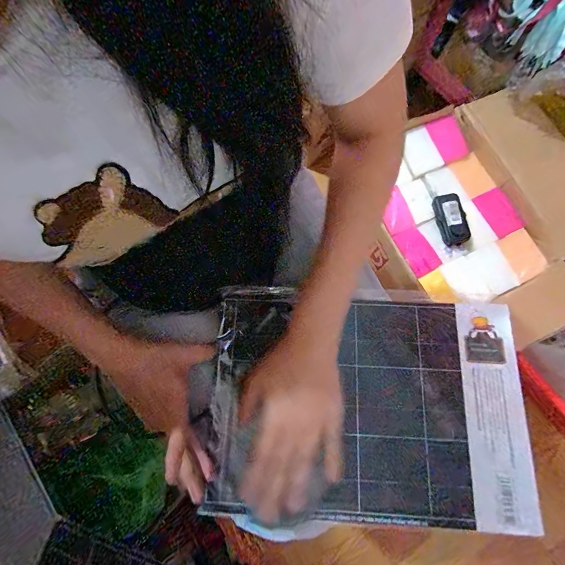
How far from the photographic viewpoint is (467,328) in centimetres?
33.3

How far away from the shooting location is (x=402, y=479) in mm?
299

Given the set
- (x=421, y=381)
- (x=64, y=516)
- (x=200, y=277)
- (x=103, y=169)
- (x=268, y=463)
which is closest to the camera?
(x=103, y=169)

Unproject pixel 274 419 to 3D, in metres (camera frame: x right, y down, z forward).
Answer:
(-0.007, 0.124, 0.286)

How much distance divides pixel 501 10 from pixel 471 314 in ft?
1.830

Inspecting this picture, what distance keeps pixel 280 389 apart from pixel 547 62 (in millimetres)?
689

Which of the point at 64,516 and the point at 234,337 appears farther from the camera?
the point at 64,516

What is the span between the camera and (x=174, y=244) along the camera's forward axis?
353mm

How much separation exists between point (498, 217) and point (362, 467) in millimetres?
624

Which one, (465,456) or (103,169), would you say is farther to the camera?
(465,456)

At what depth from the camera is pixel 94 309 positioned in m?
0.330

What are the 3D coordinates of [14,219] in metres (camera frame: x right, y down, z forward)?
(-0.160, -0.037, 0.189)

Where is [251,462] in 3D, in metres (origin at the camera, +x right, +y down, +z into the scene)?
(-0.028, 0.162, 0.285)

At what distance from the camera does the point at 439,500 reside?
0.293 m

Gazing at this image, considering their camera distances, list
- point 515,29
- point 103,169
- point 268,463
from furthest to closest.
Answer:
point 515,29, point 268,463, point 103,169

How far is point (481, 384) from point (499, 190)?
0.533 metres

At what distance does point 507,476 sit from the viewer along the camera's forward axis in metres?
0.294

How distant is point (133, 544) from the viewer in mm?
516

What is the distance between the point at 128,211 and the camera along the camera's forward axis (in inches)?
8.51

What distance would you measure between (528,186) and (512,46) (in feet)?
0.839

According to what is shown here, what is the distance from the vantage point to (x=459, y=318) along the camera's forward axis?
337 mm

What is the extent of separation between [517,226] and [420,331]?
0.492 metres

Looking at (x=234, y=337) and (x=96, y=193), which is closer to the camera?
(x=96, y=193)
